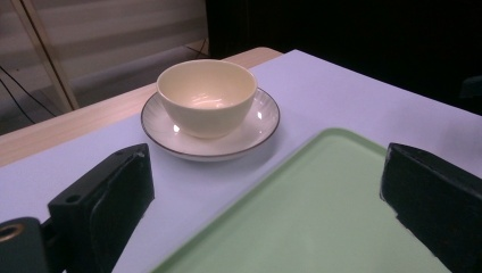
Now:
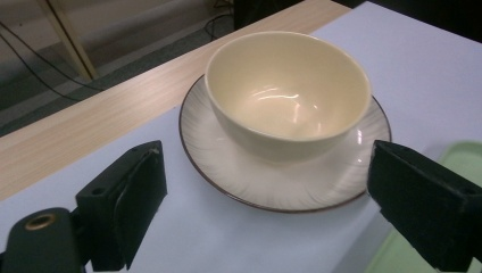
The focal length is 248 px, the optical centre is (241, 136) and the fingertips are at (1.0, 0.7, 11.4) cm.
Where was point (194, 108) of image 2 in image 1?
[153, 108]
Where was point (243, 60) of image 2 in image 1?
[184, 77]
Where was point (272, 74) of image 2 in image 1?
[204, 86]
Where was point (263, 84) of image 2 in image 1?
[199, 93]
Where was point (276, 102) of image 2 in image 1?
[207, 103]
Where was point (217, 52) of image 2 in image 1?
[165, 72]
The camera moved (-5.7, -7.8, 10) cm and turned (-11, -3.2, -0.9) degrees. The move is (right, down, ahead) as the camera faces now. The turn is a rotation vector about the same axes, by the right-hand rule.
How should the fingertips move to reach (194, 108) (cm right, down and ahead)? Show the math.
In image 1: (153, 108)
Lens distortion: small
Corrected for the turn = (153, 108) rotated by (11, 3.2, 0.9) degrees = (166, 58)
Disparity in y = 58 - 108 = -50 px
Pixels from centre = 58 - 136 = -78 px
Depth = (focal length × move down - pixels from centre × move ahead) / disparity = (248 × (-7.8) - (-78) × 10) / (-50) = (-1934.4 - (-780)) / (-50) = -1154.4 / (-50) = 23.1 cm
Right of the camera = (x - centre x) × depth / focal length = (194 - 241) × 23.1 / 248 = -4.4 cm
Down from the camera = (y - centre y) × depth / focal length = (108 - 136) × 23.1 / 248 = -2.6 cm
Offset = (right, down, depth) - fingertips = (-4.4, -2.6, 23.1) - (1.0, 0.7, 11.4) = (-5.4, -3.3, 11.7) cm
Between the fingers? no
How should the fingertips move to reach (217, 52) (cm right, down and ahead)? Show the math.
In image 1: (165, 72)
Lens distortion: small
Corrected for the turn = (165, 72) rotated by (11, 3.2, 0.9) degrees = (177, 18)
Disparity in x = 177 - 217 = -40 px
Pixels from centre = 177 - 241 = -64 px
Depth = (focal length × move right - pixels from centre × move ahead) / disparity = (248 × (-5.7) - (-64) × 10) / (-40) = (-1413.6 - (-640)) / (-40) = -773.6 / (-40) = 19.3 cm
Right of the camera = (x - centre x) × depth / focal length = (217 - 241) × 19.3 / 248 = -1.9 cm
Down from the camera = (y - centre y) × depth / focal length = (52 - 136) × 19.3 / 248 = -6.5 cm
Offset = (right, down, depth) - fingertips = (-1.9, -6.5, 19.3) - (1.0, 0.7, 11.4) = (-2.9, -7.2, 7.9) cm
Between the fingers? no
